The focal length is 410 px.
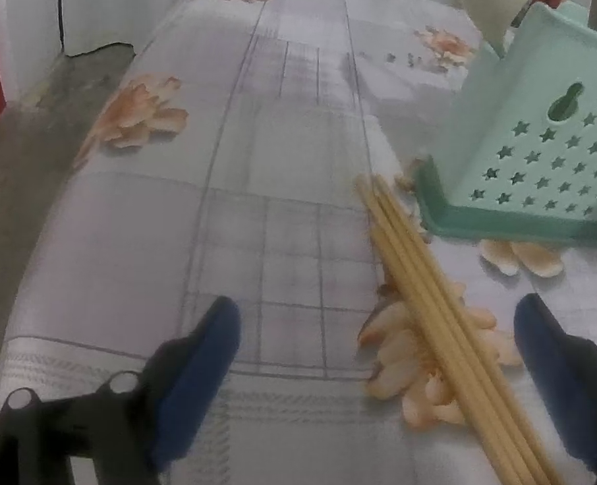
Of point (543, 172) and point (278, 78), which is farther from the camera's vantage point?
point (278, 78)

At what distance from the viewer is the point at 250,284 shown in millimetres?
191

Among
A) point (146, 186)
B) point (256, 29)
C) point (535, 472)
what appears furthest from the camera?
point (256, 29)

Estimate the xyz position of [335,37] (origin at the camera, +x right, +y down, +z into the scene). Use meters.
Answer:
(0.031, -0.207, 0.373)

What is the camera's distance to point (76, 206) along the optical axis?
0.649 ft

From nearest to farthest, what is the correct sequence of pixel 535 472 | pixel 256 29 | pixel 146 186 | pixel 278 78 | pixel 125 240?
pixel 535 472 < pixel 125 240 < pixel 146 186 < pixel 278 78 < pixel 256 29

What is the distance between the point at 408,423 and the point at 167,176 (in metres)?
0.177

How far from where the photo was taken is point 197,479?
5.20 inches

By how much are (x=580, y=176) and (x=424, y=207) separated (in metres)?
0.100

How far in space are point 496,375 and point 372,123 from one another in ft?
0.649

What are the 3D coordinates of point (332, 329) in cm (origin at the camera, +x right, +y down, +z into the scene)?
(1.5, 4.0, 18.3)

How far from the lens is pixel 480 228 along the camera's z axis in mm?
228

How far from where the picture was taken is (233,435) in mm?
146

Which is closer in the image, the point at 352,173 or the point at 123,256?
the point at 123,256

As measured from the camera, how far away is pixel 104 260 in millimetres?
182

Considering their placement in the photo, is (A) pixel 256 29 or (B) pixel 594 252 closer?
(B) pixel 594 252

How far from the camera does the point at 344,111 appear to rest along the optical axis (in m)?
0.291

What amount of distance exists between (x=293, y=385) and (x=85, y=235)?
125 millimetres

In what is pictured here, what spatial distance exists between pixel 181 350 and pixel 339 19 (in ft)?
1.386

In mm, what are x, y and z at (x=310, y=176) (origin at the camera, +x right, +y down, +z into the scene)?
(7, -40, 242)

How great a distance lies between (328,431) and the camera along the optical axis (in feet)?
0.504

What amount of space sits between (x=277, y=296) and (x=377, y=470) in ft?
0.296

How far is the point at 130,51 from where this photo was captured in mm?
1148
